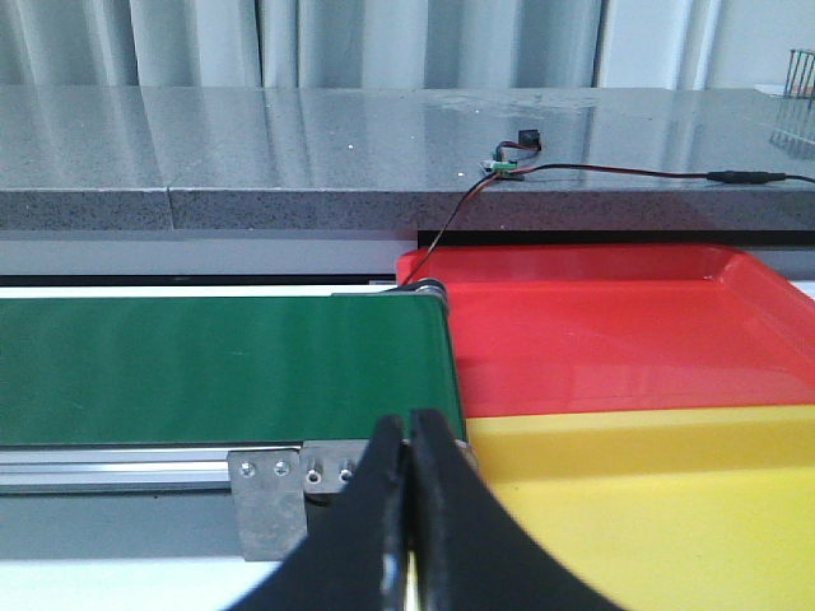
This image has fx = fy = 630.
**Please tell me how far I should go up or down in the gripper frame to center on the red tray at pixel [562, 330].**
142 mm down.

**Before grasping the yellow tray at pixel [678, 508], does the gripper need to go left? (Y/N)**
N.

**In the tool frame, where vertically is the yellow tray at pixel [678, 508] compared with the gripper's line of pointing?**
160 mm down.

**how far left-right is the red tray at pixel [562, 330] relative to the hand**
125 mm to the right.

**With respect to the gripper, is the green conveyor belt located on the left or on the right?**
Left.

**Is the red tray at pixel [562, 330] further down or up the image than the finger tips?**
Up.

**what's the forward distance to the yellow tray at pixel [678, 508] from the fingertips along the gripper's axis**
183 mm.

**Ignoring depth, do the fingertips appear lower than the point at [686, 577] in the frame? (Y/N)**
N.

